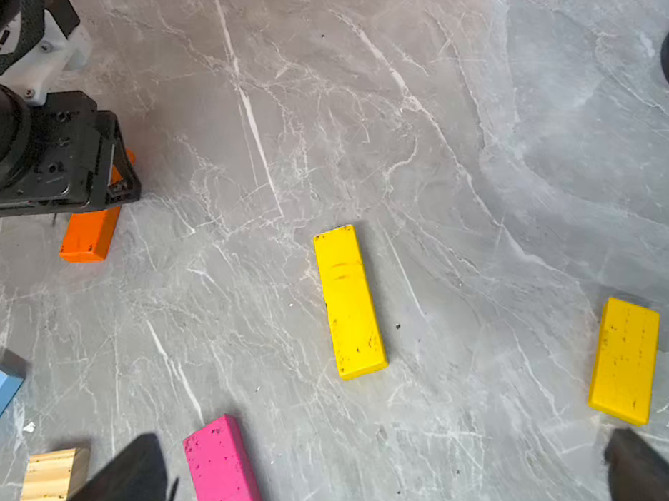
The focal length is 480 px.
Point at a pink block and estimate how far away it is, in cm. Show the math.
Pixel: (223, 476)
Opposite edges: (195, 494), (253, 475)
Apparent span = sqrt((253 - 195)^2 + (494 - 475)^2) = 61 px
Real span ≈ 3.3 cm
Distance = focal length * real span / apparent span = 480 * 3.3 / 61 = 26.0 cm
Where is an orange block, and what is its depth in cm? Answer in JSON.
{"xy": [89, 233], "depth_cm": 36.0}
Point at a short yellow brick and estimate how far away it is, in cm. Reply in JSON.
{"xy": [627, 342], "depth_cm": 27.6}
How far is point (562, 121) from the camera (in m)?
0.369
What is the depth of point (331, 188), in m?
0.368
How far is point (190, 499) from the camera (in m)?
0.281
